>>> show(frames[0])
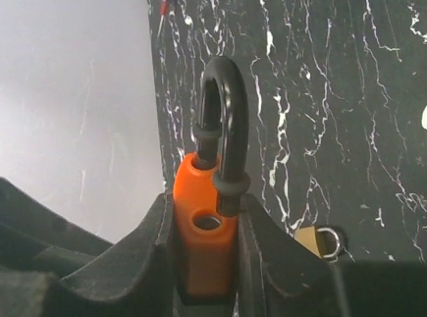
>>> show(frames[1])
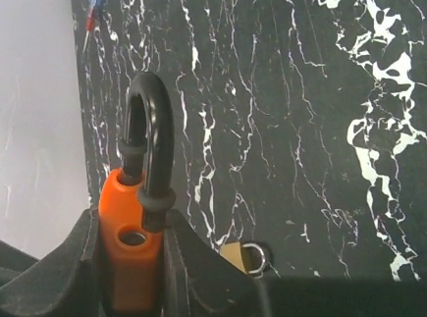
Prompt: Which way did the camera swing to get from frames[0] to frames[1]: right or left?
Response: right

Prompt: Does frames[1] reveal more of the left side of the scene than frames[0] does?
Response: no

